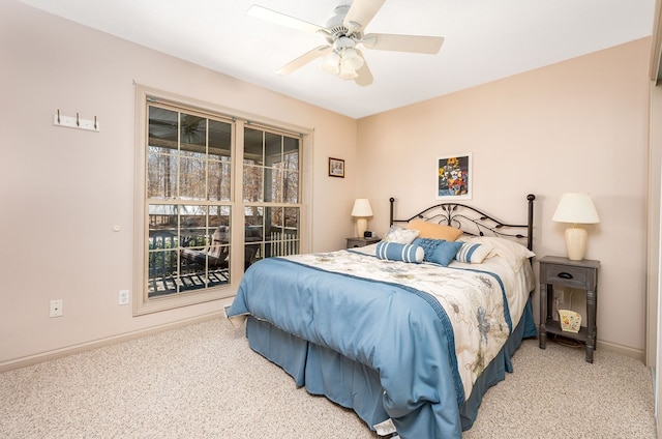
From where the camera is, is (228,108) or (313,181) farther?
(313,181)

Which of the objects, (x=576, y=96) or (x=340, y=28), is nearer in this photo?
(x=340, y=28)

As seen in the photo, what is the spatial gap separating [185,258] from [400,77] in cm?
297

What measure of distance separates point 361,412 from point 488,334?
2.90 feet

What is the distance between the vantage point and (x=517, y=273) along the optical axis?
2.56 m

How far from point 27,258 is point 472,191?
4.07m

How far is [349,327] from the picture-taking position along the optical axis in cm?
166

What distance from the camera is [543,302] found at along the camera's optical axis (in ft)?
8.57

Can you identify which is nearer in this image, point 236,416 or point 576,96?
point 236,416

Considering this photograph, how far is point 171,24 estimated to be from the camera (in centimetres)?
242

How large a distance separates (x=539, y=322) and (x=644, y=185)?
140 centimetres

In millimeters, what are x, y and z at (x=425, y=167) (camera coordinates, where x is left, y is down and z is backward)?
(-1202, -663, -3869)

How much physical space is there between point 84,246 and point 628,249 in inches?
176

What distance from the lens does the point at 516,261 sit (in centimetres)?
263

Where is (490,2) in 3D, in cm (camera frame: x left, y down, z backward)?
(-110, -149, -209)

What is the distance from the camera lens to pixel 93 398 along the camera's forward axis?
74.4 inches

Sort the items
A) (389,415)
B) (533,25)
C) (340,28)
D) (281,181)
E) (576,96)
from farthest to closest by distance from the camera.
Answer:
(281,181) → (576,96) → (533,25) → (340,28) → (389,415)

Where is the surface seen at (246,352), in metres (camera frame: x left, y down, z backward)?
(0.70, 1.10, -2.51)

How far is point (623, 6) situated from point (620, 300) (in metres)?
2.24

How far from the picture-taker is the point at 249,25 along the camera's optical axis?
2.40 m

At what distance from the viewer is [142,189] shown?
278 cm

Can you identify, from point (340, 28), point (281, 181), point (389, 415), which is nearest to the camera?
point (389, 415)

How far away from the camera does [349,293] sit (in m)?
1.74
